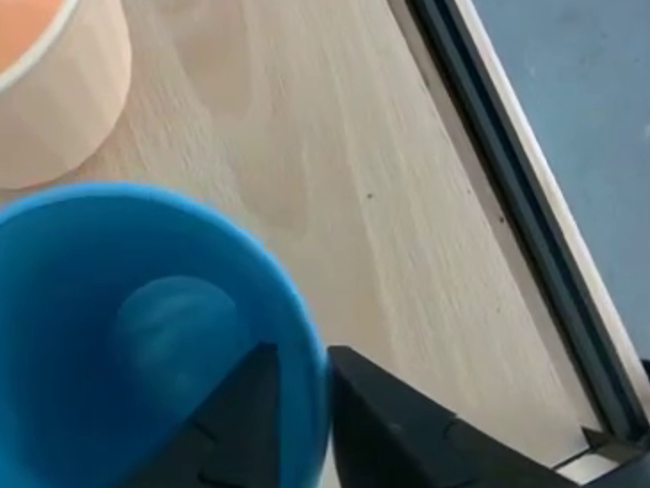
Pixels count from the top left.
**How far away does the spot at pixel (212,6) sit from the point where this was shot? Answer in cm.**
Somewhere near 21.8 centimetres.

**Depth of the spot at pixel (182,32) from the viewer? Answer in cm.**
21.3 centimetres, roughly.

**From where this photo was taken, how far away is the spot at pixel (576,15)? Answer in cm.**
Depth: 130.9 centimetres.

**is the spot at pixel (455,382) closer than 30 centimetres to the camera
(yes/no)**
Yes

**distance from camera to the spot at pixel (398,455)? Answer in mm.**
About 72 millimetres from the camera.

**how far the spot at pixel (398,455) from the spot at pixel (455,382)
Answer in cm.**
Straight line: 14.7 centimetres.

